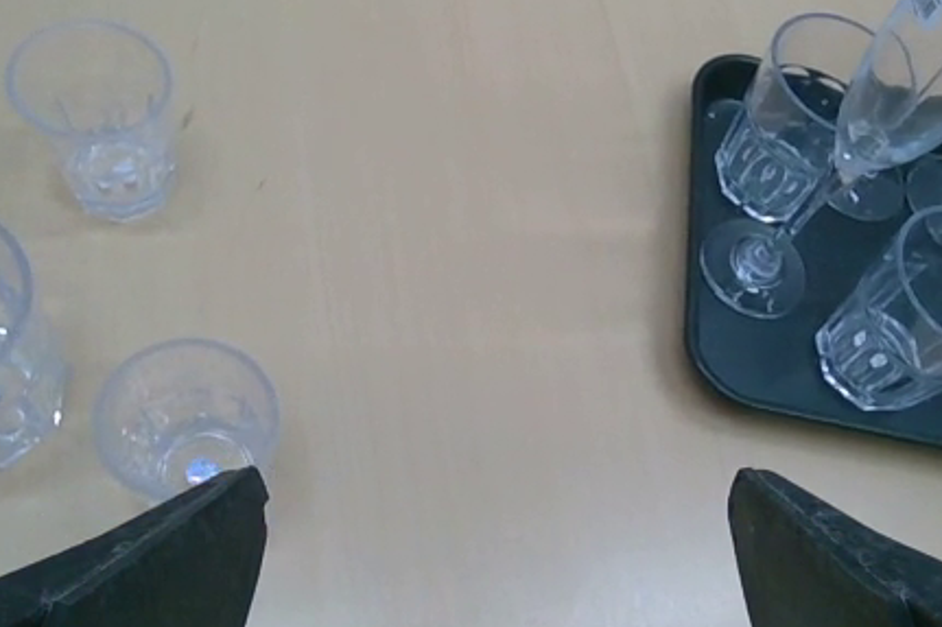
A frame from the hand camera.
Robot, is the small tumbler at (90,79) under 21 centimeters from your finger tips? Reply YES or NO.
NO
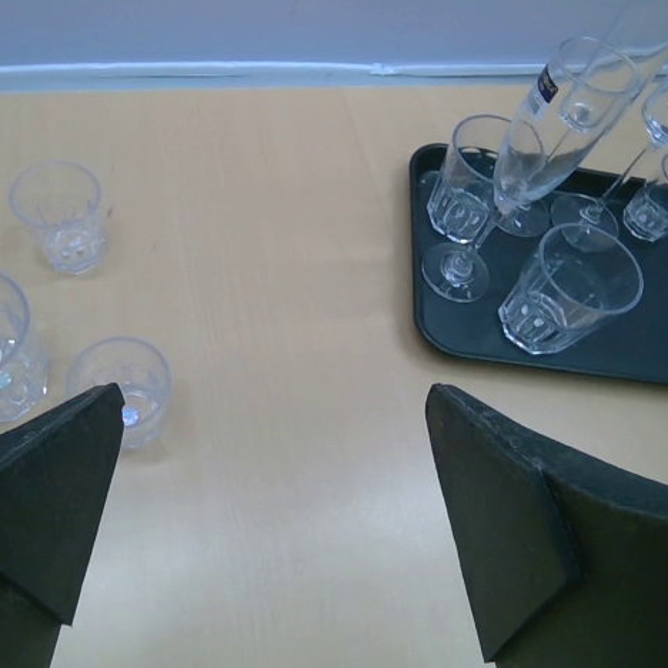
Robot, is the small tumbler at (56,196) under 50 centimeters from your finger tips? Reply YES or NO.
YES
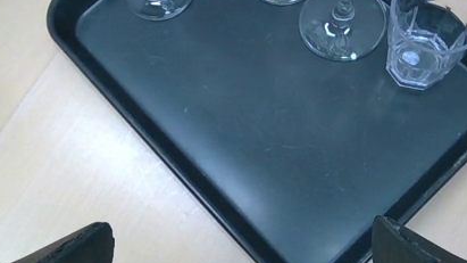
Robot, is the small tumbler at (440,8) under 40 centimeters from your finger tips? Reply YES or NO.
YES
